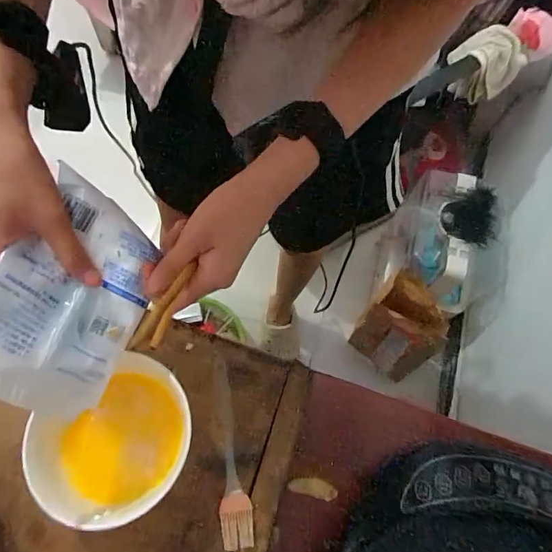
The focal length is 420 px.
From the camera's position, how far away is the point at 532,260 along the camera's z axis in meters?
0.931

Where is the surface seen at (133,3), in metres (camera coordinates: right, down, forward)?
(-0.146, -0.276, 0.407)

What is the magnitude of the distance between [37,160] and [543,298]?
0.908 meters

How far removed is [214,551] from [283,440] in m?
0.105

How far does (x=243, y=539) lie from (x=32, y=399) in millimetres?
211

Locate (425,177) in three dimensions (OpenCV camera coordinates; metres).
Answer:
(0.371, -0.248, 1.064)

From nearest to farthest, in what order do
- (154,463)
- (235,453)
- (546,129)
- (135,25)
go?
(154,463) < (235,453) < (135,25) < (546,129)

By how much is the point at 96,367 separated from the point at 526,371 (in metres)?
0.805

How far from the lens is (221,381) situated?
40.5cm

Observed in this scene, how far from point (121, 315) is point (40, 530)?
0.204 m

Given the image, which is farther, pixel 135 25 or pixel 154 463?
pixel 135 25

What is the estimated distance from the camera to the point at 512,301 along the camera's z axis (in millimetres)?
943

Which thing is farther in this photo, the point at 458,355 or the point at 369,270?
the point at 369,270

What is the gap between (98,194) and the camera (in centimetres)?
29.4

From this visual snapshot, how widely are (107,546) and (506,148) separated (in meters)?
1.312

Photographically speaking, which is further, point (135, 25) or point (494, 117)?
point (494, 117)

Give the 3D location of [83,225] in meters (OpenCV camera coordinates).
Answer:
(-0.139, -0.036, 0.291)

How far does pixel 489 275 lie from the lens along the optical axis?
1.092 meters

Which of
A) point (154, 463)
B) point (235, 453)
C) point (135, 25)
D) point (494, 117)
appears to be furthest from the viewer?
point (494, 117)

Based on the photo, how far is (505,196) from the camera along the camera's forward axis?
3.712 feet

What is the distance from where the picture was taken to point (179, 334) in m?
0.420

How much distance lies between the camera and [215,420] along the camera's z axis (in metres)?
0.394

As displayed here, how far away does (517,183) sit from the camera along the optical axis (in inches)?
43.46
